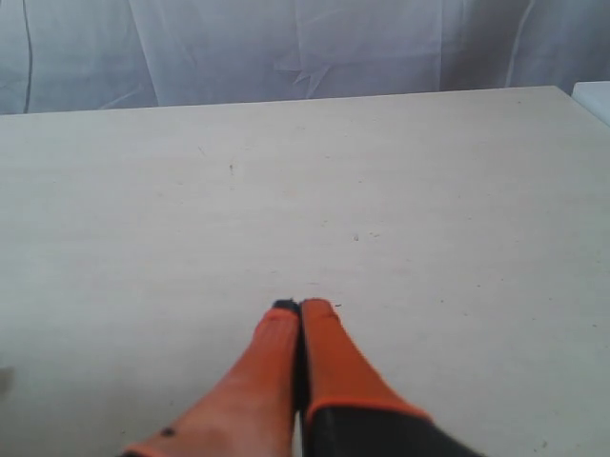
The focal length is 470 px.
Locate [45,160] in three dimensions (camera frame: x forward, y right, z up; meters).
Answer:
(0.551, -0.300, 0.055)

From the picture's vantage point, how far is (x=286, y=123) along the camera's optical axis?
0.596 metres

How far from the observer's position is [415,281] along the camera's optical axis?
36.4cm

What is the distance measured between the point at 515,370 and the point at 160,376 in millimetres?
226

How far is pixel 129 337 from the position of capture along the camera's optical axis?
0.336 metres

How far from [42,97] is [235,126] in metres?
0.363

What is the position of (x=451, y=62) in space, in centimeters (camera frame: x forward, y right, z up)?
(69.5, 21.7, 21.4)

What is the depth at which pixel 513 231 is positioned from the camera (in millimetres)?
403

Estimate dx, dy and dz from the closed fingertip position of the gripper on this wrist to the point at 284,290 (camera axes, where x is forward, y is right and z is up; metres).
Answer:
(0.244, -0.014, -0.033)

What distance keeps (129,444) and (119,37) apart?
58.6 cm

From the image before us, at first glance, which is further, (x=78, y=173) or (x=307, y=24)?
(x=307, y=24)

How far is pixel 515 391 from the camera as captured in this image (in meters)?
0.286

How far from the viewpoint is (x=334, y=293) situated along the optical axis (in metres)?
0.358

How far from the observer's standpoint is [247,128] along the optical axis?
1.936ft

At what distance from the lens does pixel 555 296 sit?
1.127 feet

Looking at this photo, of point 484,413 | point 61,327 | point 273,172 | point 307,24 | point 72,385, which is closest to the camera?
point 484,413

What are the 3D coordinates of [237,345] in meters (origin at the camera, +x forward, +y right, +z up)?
(0.326, -0.046, -0.095)

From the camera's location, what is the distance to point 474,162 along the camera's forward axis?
496 millimetres

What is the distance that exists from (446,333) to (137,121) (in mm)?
480

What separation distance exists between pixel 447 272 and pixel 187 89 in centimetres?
51.9

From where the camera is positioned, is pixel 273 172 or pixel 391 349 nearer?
pixel 391 349

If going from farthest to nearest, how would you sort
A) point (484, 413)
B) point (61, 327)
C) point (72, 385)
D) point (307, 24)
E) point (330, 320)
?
1. point (307, 24)
2. point (61, 327)
3. point (72, 385)
4. point (484, 413)
5. point (330, 320)

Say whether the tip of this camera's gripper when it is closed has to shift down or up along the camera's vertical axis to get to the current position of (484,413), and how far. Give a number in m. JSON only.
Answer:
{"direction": "down", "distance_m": 0.088}

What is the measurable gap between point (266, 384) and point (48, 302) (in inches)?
13.85

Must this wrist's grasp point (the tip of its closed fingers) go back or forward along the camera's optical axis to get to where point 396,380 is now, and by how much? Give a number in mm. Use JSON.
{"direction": "forward", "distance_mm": 177}

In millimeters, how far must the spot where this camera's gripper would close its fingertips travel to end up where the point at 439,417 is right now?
197

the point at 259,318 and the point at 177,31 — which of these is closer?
the point at 259,318
